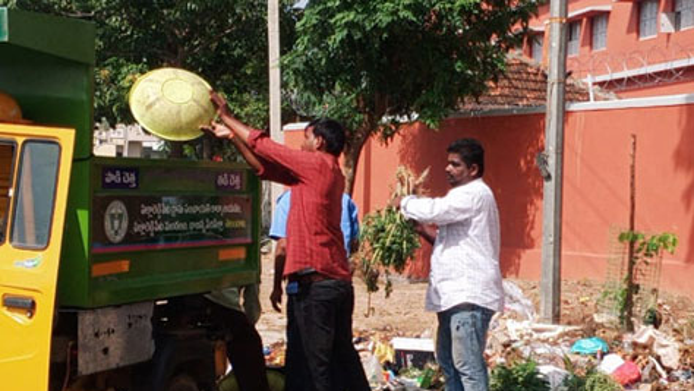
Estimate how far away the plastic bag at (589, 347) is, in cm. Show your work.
Edge pixels: (570, 347), (608, 346)
Actual span ≈ 33.6 cm
Span in pixels = √((608 − 570)² + (347 − 346)²) = 38 px
Focal length ≈ 1060 px
Distance from the camera = focal length × actual span ÷ span in pixels = 1060 × 33.6 ÷ 38 = 937.3 cm
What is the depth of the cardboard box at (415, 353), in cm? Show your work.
Edge pixels: (393, 353), (435, 353)
Actual span ≈ 34.3 cm
Span in pixels = 435 − 393 = 42 px
Distance from the camera = focal length × actual span ÷ span in pixels = 1060 × 34.3 ÷ 42 = 865.7 cm
